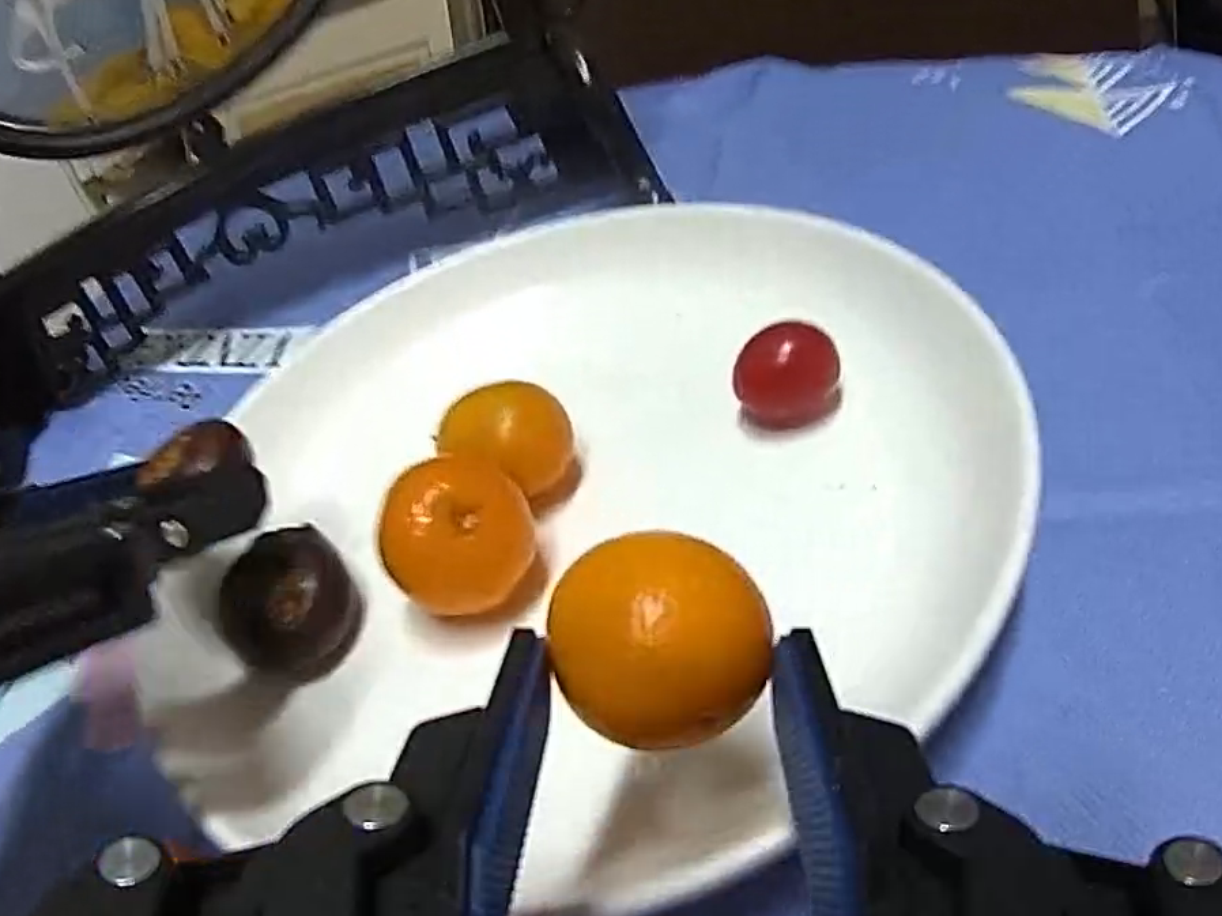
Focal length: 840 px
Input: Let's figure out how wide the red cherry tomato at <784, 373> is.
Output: It's about 3.1cm across.
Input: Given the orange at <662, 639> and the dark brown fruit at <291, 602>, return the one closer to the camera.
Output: The orange is in front.
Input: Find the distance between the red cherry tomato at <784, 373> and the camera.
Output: Its depth is about 23.0cm.
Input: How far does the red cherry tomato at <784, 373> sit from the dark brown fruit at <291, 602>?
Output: Around 14.9cm.
